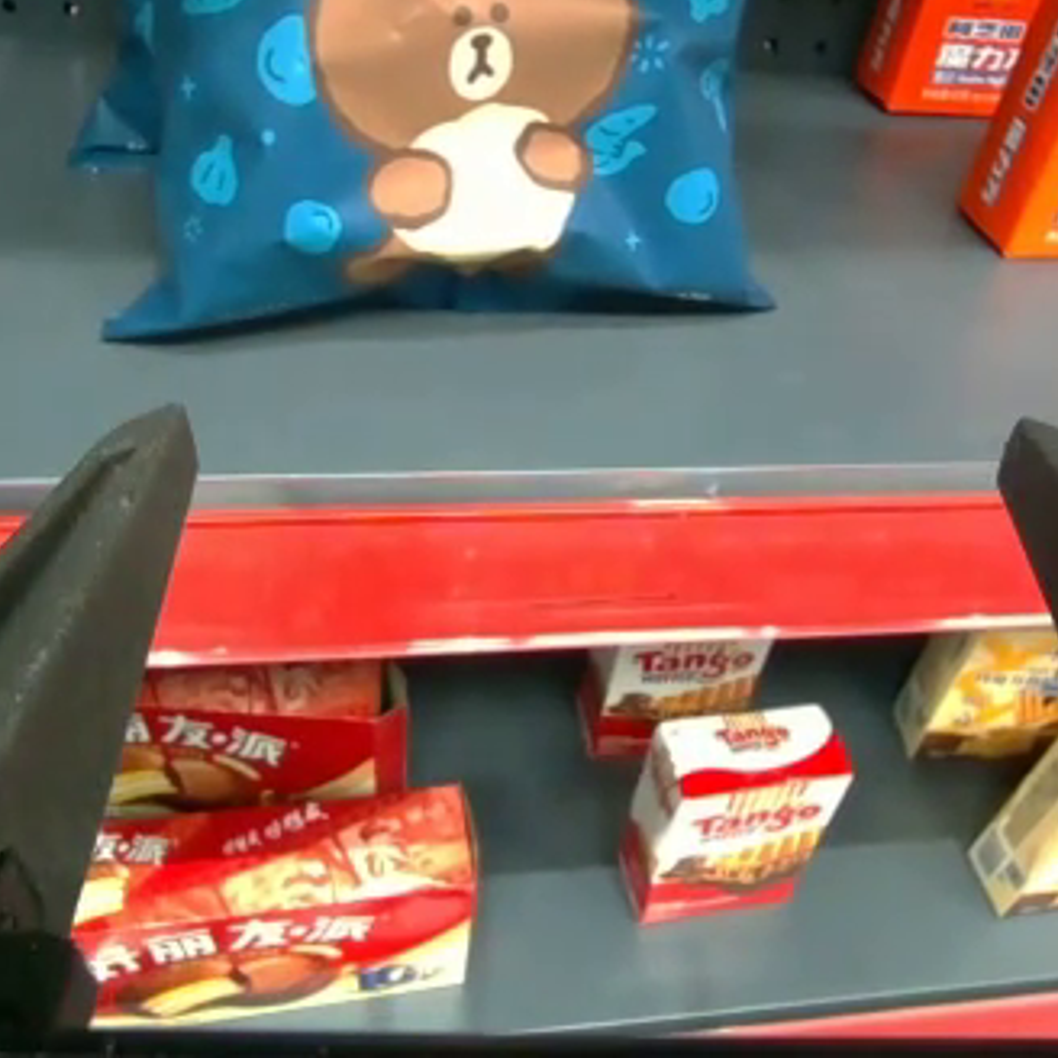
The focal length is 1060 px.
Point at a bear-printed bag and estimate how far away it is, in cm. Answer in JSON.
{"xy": [446, 59], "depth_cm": 29.2}
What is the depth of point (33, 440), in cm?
27.1
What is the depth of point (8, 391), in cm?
28.5
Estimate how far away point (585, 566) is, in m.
0.28
